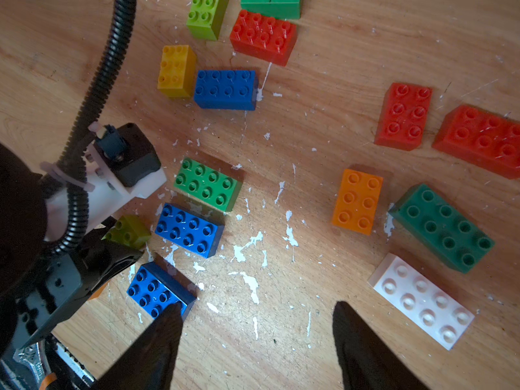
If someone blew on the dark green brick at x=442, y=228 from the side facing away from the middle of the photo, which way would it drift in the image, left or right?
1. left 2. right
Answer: 1. left
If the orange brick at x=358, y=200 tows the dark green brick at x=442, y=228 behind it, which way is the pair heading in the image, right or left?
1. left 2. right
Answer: 1. left
